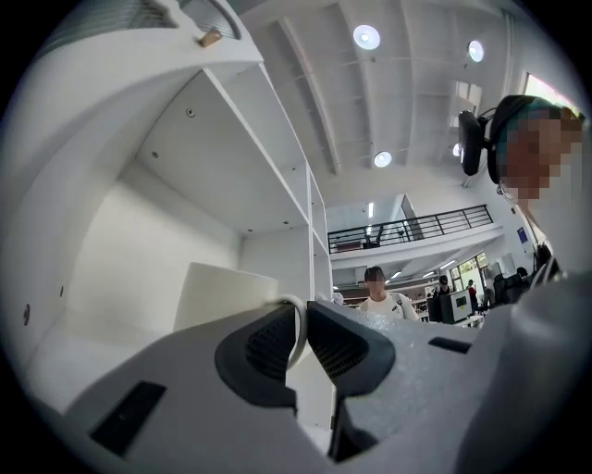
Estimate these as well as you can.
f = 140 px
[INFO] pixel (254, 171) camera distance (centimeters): 23.4
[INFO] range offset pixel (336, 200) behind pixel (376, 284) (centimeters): 407.2
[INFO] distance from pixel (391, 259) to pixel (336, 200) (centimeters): 284.8
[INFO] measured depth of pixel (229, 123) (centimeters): 15.4
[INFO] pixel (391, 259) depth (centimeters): 353.9
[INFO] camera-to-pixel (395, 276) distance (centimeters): 486.5
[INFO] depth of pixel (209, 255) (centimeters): 33.0
